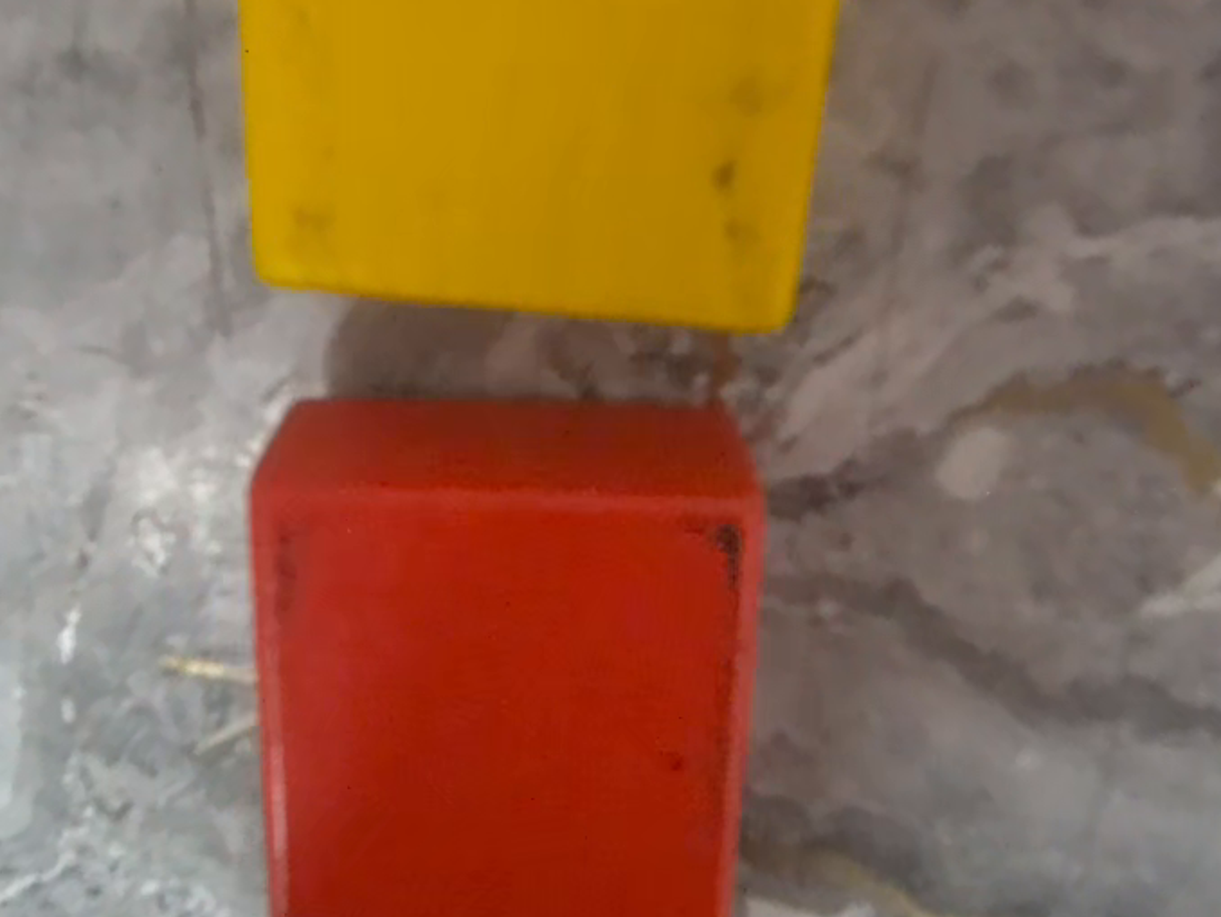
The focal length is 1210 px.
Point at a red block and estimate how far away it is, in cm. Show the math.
Location: (503, 555)
Edge pixels: (270, 859), (733, 869)
Size in the image = √((733 - 270)² + (869 - 859)²) = 463 px
True size ≈ 2.8 cm
Distance = focal length × true size / size in the image = 1210 × 2.8 / 463 = 7.3 cm
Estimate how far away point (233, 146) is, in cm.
7.8
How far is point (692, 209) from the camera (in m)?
0.061
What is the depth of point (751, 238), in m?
0.061
